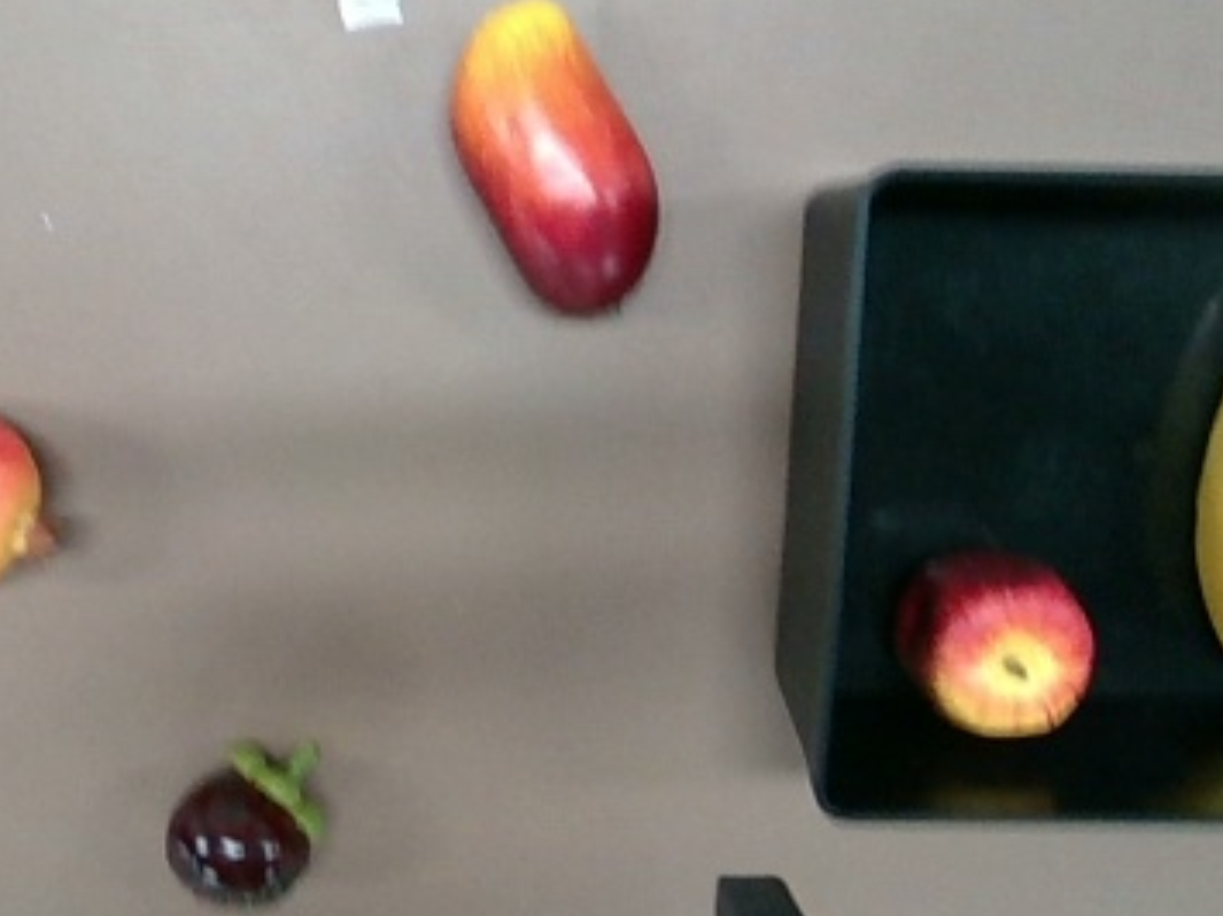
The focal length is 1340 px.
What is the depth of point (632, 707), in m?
0.588
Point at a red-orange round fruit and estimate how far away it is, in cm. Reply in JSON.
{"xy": [559, 170], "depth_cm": 48.7}
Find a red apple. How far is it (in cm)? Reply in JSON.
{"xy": [990, 625], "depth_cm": 51.6}
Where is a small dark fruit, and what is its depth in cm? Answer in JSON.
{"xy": [246, 824], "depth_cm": 54.7}
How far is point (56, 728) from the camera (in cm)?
59.2
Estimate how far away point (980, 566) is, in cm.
54.4
